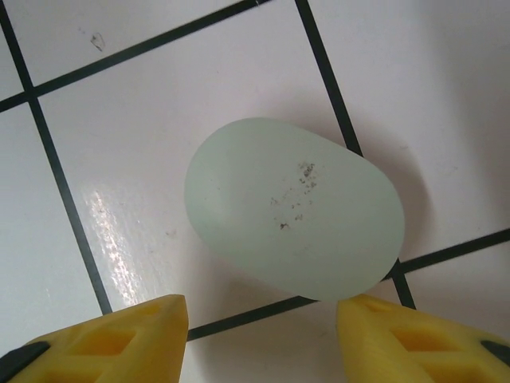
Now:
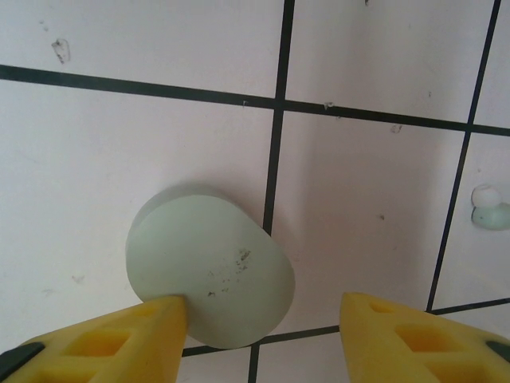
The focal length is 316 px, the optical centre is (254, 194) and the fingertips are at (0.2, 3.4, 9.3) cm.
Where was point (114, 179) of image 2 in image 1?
[170, 128]
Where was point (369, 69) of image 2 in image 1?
out of view
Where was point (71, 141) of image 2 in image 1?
[126, 109]
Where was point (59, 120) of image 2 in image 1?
[113, 96]
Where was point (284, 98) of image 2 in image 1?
out of view
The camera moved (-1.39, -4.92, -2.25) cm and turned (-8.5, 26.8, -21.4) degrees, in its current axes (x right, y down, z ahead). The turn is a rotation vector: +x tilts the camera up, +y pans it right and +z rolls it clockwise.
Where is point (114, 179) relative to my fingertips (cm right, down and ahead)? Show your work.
Match in image 1: (170, 128)
Lens distortion: small
Without the rotation = (170, 128) rotated by (8.5, -26.8, 21.4) degrees = (21, -17)
Disparity in y = -17 − 179 = -196 px
Pixels from centre = -17 − 194 = -211 px
Depth = (focal length × move down − pixels from centre × move ahead) ÷ disparity = (316 × (-4.92) − (-211) × (-2.25)) ÷ (-196) = (-1554.72 − 474.75) ÷ (-196) = -2029.47 ÷ (-196) = 10.4 cm
Right of the camera = (x − centre x) × depth ÷ focal length = (114 − 254) × 10.4 ÷ 316 = -4.6 cm
Down from the camera = (y − centre y) × depth ÷ focal length = (179 − 194) × 10.4 ÷ 316 = -0.5 cm
From the fingertips = (right, down, depth) − fingertips = (-4.6, -0.5, 10.4) − (0.2, 3.4, 9.3) = (-4.8, -3.9, 1.1) cm
Between the fingers? no
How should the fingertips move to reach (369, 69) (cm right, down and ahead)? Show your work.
Match in image 1: out of view, so can't triangulate
Depth by eye ≈ 12.5 cm
Right of the camera = (x − centre x) × depth ÷ focal length = (369 − 254) × 12.5 ÷ 316 = 4.5 cm
Down from the camera = (y − centre y) × depth ÷ focal length = (69 − 194) × 12.5 ÷ 316 = -4.9 cm
From the fingertips = (right, down, depth) − fingertips = (4.5, -4.9, 12.5) − (0.2, 3.4, 9.3) = (4.3, -8.3, 3.2) cm
Between the fingers? no
